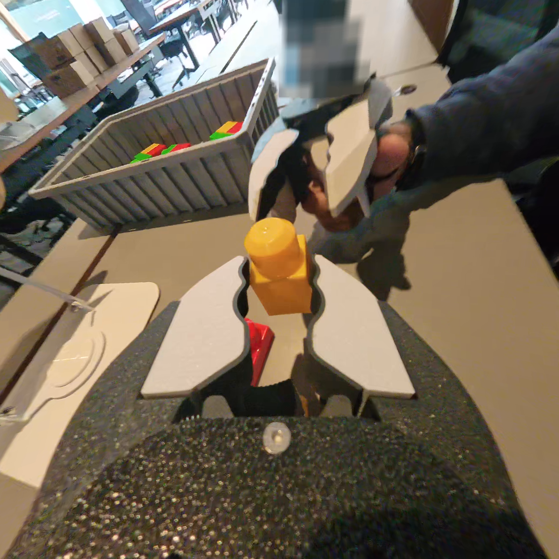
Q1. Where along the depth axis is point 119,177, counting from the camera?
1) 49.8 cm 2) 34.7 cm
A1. 2) 34.7 cm

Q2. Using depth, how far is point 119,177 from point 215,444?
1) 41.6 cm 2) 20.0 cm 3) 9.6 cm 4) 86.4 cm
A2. 1) 41.6 cm

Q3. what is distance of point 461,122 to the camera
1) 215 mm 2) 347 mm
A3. 1) 215 mm

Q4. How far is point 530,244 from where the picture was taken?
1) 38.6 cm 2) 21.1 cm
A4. 2) 21.1 cm

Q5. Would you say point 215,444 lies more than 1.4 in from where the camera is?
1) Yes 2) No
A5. 1) Yes

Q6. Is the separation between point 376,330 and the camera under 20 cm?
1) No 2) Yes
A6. 2) Yes

